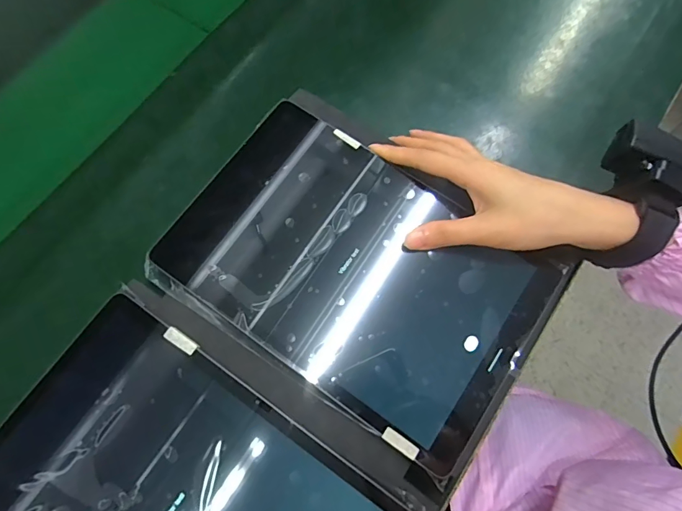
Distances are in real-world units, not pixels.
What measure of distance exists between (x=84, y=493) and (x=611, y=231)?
0.369m

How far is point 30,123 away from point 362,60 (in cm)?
30.0

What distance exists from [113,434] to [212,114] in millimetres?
262

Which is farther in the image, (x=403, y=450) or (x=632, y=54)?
(x=632, y=54)

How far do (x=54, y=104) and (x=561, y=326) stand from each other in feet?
3.593

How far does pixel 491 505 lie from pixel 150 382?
337mm

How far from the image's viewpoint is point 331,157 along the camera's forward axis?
0.329m

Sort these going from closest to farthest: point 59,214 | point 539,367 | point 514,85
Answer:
1. point 59,214
2. point 514,85
3. point 539,367

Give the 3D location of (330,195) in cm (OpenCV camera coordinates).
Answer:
(-0.8, -4.5, 32.0)

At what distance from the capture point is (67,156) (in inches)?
14.65

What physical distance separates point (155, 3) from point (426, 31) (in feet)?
0.897

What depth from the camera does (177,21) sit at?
0.420 meters

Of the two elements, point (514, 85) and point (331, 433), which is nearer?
point (331, 433)

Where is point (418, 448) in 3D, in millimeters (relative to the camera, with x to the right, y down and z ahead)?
(49, 122, 269)

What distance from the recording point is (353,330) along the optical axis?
29.2cm

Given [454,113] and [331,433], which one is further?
[454,113]

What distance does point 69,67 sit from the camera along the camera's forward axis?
15.72 inches

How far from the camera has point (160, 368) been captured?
286 mm

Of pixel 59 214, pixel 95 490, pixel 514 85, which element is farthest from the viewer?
pixel 514 85

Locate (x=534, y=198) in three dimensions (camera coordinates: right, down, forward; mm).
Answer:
(126, -37, 274)

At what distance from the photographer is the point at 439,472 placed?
26.7cm

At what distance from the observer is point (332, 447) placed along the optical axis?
0.902 feet

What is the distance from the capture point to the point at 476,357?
285 millimetres
